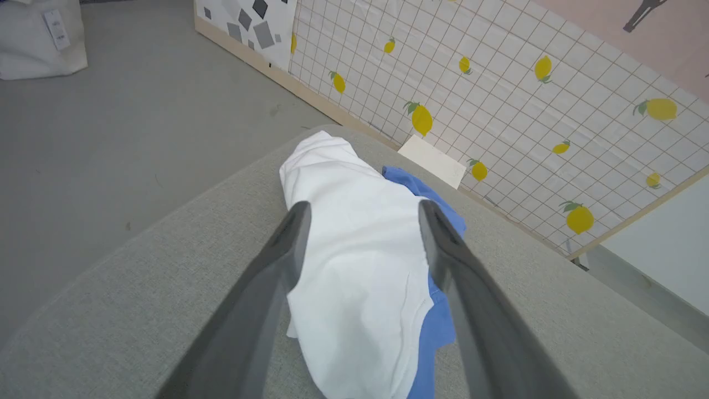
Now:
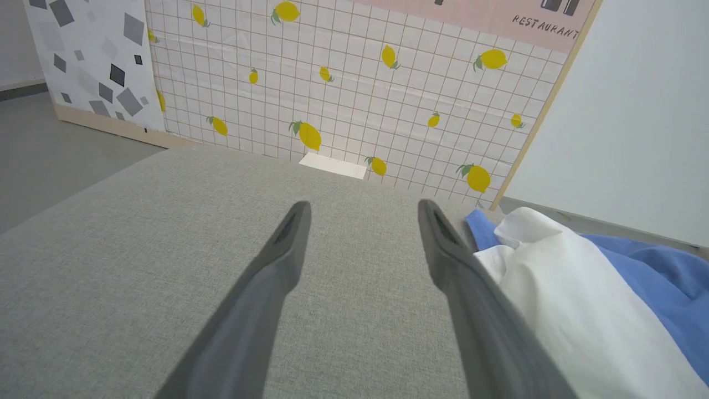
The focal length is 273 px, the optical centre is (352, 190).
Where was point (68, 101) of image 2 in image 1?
[209, 16]
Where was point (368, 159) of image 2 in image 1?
[470, 161]
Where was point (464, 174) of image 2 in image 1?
[567, 210]
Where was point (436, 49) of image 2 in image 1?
[601, 77]
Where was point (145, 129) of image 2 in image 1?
[269, 64]
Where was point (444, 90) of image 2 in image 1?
[588, 121]
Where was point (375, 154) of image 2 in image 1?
[481, 159]
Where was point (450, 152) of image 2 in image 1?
[562, 184]
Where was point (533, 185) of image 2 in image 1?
[631, 241]
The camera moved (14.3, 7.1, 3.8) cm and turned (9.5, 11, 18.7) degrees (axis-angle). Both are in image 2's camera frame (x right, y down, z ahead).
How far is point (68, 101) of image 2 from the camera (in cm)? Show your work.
Match in image 1: (209, 16)
Lens distortion: too large to triangulate
Depth by eye ≈ 107.7 cm
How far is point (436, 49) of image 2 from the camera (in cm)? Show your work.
Match in image 1: (601, 77)
Lens distortion: too large to triangulate
Depth by eye ≈ 76.4 cm
